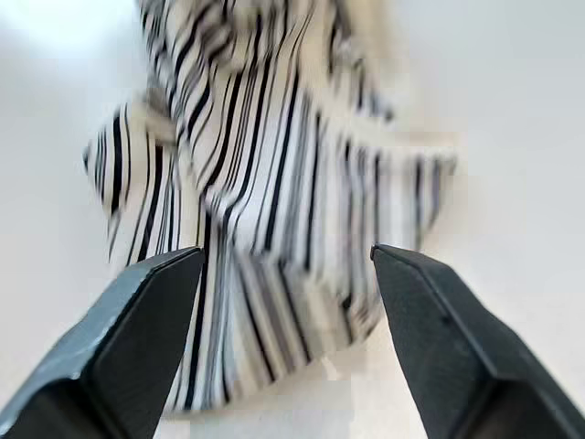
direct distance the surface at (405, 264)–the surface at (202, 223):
11.4 centimetres.
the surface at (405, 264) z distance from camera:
7.7 centimetres.
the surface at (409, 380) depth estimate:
7.5 centimetres.
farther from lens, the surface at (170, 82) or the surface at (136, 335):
The surface at (170, 82).
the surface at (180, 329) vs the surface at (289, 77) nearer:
The surface at (180, 329).
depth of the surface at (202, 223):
15.5 centimetres.
